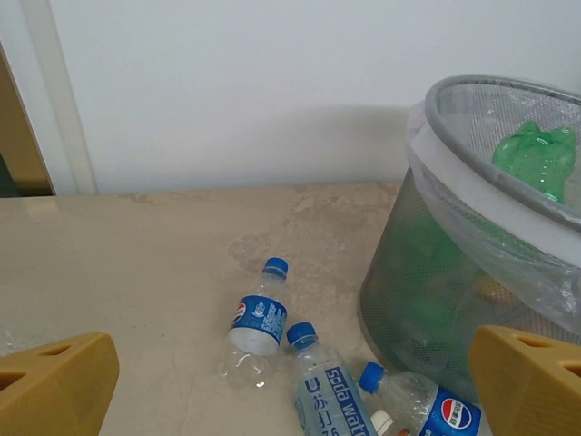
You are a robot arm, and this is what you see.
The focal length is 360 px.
the bin near <413, 272> L/R: Right.
the bin near <413, 272> distance along gripper axis: 21.7 centimeters.
